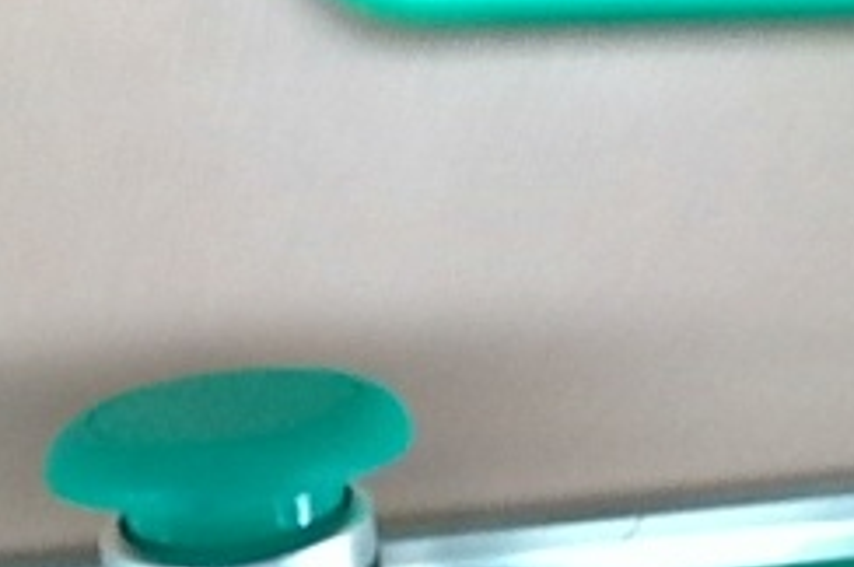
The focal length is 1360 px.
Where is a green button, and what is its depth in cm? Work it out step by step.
Pixel: (229, 463)
Opposite edges: (43, 465), (379, 465)
Size in the image = 379 − 43 = 336 px
Actual size ≈ 3.7 cm
Distance from the camera = focal length × actual size / size in the image = 1360 × 3.7 / 336 = 15.0 cm
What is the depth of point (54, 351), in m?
0.28
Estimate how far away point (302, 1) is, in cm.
27.9
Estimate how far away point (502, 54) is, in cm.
27.9
